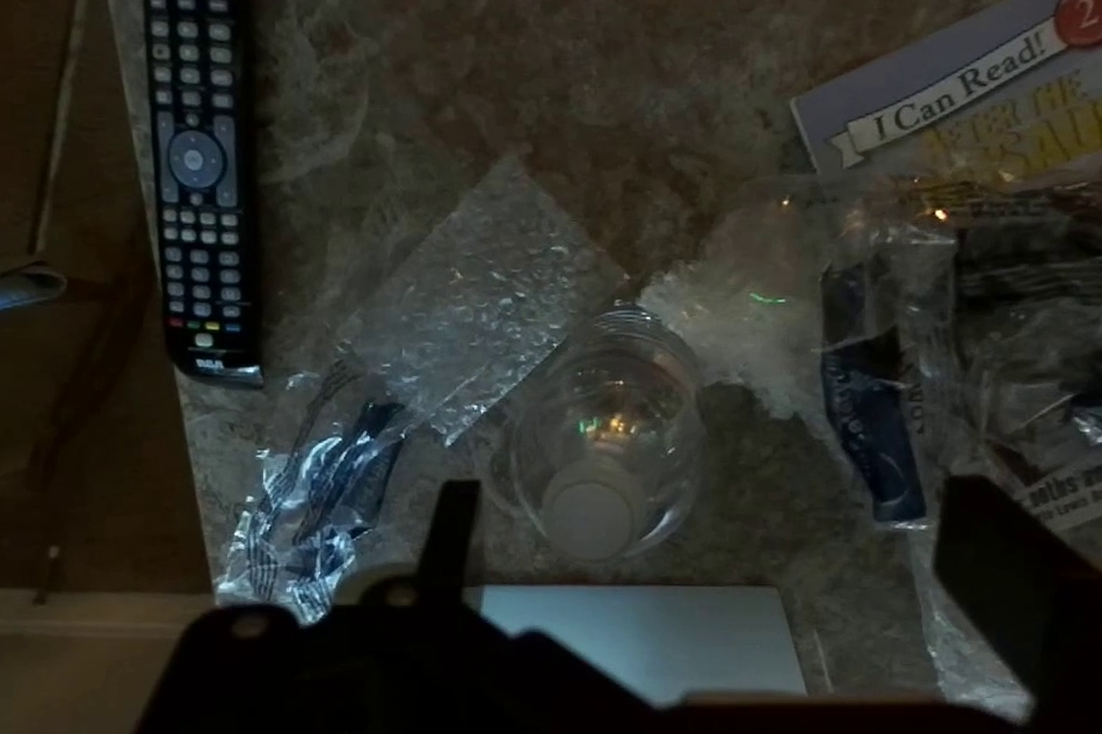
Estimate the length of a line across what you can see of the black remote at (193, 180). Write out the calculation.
Real size ~ 4.6 cm
Edge pixels: (155, 182), (250, 179)
Size in pixels = sqrt((250 - 155)**2 + (182 - 179)**2) = 95 px
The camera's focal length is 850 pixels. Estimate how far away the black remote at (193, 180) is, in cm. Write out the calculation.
Distance = focal length * real size / size in pixels = 850 * 4.6 / 95 = 41.2 cm
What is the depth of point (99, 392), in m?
1.111
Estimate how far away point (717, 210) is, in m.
0.395
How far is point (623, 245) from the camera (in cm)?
40.6
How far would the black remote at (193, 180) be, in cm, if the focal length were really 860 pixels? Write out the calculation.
Distance = focal length * real size / size in pixels = 860 * 4.6 / 95 = 41.6 cm
